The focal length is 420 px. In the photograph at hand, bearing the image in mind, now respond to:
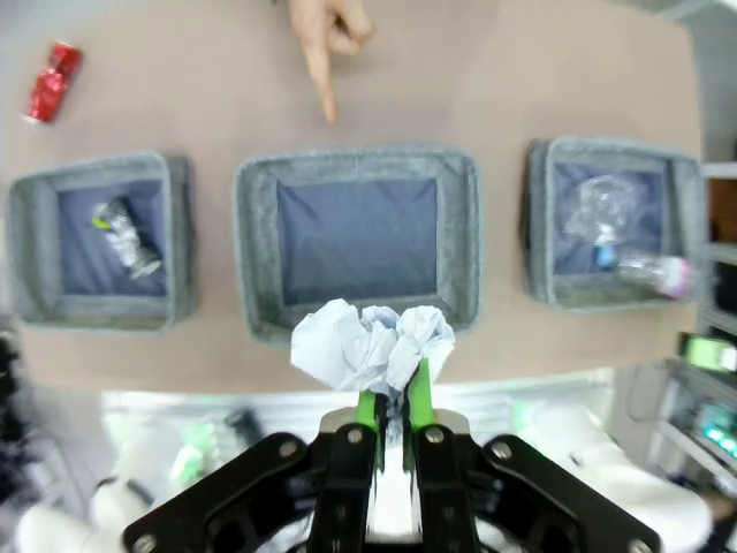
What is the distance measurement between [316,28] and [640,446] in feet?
7.14

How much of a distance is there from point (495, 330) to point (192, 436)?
552 mm

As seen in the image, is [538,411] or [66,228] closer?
[66,228]

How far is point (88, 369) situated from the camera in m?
0.51

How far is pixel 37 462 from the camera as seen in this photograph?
1.31 metres

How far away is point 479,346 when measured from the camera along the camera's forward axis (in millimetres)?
586

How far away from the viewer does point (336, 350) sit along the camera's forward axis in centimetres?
13.5

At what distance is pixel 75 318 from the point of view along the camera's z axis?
0.49 meters

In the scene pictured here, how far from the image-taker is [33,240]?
0.47m

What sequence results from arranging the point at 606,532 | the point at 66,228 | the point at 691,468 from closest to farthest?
the point at 606,532, the point at 66,228, the point at 691,468

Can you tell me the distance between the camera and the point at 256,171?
484mm

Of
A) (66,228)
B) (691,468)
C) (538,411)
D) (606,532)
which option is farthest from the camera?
(691,468)

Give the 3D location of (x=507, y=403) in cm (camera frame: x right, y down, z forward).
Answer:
(26.7, 21.5, 71.2)

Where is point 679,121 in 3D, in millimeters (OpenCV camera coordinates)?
(516, -265, 498)

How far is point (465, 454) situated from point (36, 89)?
2.205ft

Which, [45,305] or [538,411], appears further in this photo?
[538,411]

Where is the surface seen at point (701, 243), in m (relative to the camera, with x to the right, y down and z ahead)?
(0.502, -0.062, 0.468)

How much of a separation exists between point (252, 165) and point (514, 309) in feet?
1.34

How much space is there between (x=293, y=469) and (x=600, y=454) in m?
0.63

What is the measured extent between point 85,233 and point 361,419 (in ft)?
1.72

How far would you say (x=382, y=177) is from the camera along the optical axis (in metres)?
0.52

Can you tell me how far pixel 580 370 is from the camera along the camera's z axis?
1.931 feet

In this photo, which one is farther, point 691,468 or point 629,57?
point 691,468
